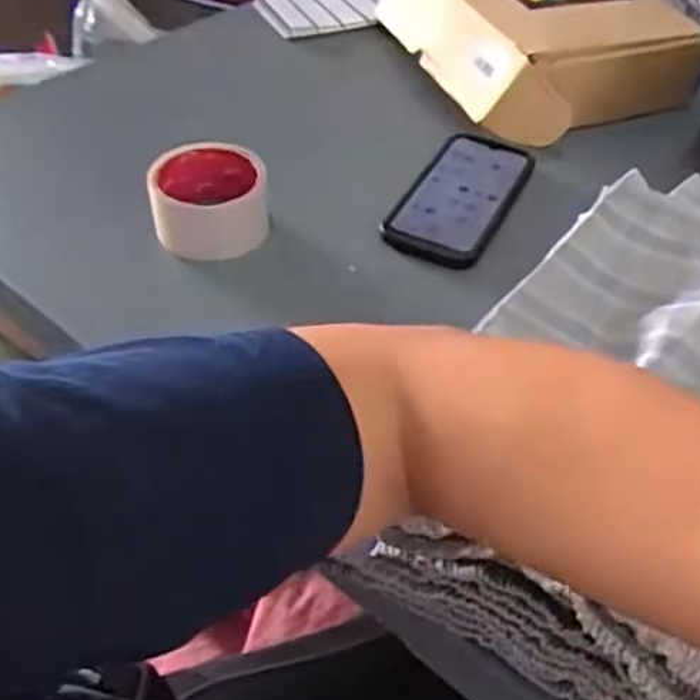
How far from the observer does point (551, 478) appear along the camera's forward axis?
0.229 metres

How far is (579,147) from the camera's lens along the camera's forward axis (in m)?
0.720

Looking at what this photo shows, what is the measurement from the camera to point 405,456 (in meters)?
0.256

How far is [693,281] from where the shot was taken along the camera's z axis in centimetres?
52.5

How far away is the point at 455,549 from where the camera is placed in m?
0.373

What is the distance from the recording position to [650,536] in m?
0.222

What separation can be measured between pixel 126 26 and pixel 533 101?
108.9 centimetres

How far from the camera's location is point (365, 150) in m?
0.748

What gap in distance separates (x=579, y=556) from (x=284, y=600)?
33.78 inches

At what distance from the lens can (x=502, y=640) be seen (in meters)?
0.396

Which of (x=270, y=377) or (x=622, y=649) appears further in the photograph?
(x=622, y=649)

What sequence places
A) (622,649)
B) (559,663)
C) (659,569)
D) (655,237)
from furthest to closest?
(655,237) > (559,663) > (622,649) > (659,569)

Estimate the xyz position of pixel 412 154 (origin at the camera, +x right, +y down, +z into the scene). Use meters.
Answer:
(0.057, -0.176, 0.727)

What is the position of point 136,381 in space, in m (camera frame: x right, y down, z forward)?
(-0.065, 0.010, 0.248)

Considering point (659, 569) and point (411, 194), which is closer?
point (659, 569)

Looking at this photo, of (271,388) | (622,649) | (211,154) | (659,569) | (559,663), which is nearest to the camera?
(659,569)

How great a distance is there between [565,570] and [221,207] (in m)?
0.415

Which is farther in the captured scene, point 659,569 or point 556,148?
point 556,148

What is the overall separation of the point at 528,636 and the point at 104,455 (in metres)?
0.245

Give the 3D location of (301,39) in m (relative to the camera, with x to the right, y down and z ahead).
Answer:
(-0.051, -0.331, 0.866)

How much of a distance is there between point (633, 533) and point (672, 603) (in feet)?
0.085

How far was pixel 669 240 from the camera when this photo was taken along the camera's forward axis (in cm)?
56.7

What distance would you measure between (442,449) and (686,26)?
27.74 inches
